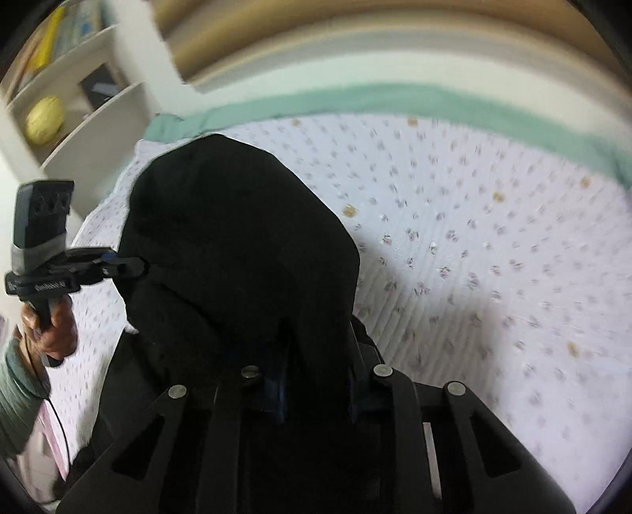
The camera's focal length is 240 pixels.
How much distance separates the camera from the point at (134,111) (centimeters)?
It's roughly 76.1 cm from the lens.
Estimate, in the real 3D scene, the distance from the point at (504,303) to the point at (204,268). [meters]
approx 0.267 m
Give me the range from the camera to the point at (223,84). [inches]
About 22.4 in.
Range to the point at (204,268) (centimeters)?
The camera is 15.2 cm from the point at (204,268).
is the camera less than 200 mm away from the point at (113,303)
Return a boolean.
False
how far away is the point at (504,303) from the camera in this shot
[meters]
Around 0.190 m.
